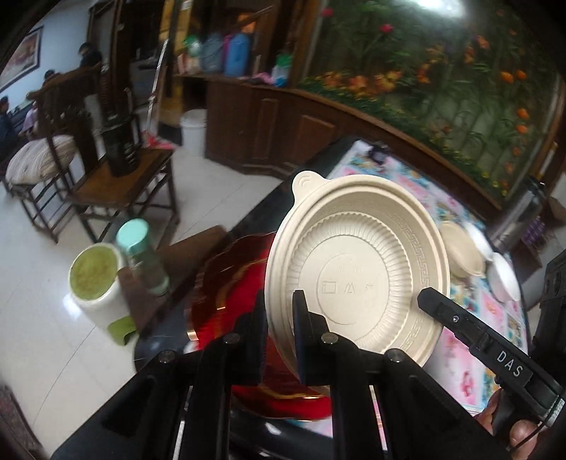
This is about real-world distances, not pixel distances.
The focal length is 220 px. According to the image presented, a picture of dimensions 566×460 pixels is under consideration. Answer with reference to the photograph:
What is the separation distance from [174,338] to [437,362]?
346mm

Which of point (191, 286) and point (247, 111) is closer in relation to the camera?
point (191, 286)

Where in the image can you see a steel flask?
(524, 209)

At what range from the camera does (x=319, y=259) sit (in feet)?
0.514

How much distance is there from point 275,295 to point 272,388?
0.400ft

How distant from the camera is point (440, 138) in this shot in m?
0.996

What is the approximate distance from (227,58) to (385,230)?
1.648 m

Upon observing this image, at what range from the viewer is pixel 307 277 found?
0.496 feet

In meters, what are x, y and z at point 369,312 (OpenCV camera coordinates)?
(0.071, 0.058, 0.158)

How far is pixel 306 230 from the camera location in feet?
0.466

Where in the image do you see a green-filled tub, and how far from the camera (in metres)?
[96, 280], 0.531 metres

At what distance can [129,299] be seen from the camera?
436 millimetres

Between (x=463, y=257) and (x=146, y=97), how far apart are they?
4143 millimetres

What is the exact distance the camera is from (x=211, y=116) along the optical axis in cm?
141.6

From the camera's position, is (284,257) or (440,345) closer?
(284,257)

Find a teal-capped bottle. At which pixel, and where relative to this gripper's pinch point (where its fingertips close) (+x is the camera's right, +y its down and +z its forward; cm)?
(142, 255), offset (-25.6, -0.6, 21.5)

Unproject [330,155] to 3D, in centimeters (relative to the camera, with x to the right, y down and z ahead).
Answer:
(13.0, -22.0, 53.3)

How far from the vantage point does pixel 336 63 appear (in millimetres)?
1013

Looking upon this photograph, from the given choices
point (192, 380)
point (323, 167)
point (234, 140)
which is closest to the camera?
point (192, 380)

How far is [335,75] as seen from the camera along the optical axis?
107.0 centimetres
